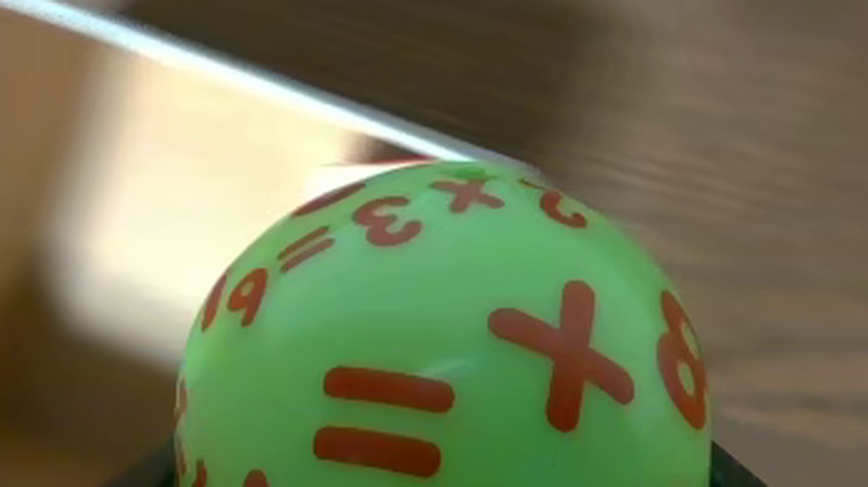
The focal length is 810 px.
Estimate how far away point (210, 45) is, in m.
0.327
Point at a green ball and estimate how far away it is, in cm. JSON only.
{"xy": [441, 431], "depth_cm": 6.7}
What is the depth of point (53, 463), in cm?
33.5
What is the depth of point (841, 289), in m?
0.314
